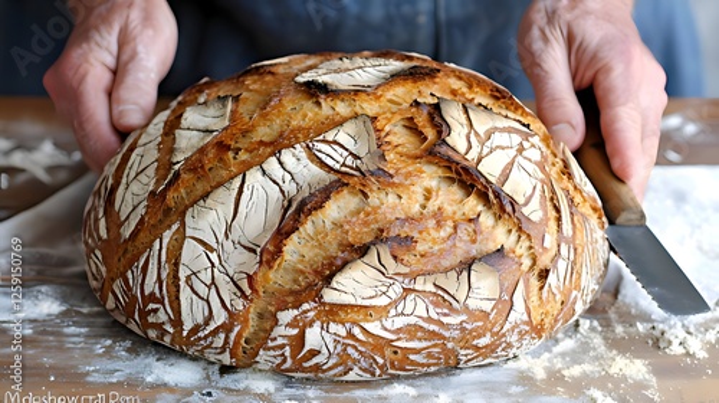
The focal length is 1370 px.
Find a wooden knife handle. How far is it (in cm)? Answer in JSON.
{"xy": [603, 170], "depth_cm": 84.3}
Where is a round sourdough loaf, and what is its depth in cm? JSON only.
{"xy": [347, 219], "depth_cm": 73.7}
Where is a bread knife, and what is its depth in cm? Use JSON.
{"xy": [633, 226], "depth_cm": 81.7}
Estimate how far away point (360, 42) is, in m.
1.006
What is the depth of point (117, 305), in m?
0.786
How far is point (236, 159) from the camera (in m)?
0.764
